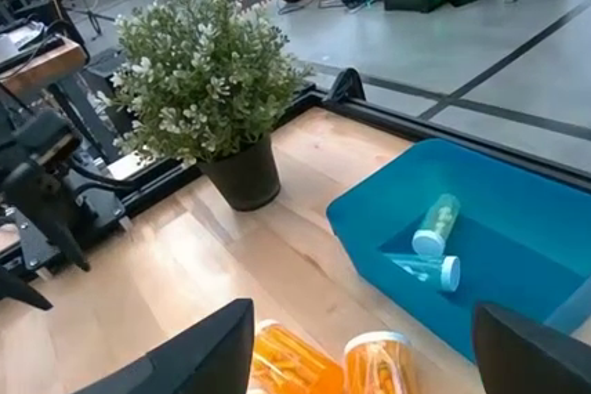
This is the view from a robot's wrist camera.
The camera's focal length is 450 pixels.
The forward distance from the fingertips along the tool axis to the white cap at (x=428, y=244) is 25 centimetres.
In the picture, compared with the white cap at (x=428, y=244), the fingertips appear lower.
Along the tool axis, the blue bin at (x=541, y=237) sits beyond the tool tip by 23 centimetres.
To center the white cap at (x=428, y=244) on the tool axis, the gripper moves 7 centimetres to the right and 8 centimetres down.
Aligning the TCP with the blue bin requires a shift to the right.
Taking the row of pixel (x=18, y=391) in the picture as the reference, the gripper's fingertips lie above it.
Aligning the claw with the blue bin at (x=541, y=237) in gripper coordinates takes 16 centimetres to the right and 6 centimetres down.
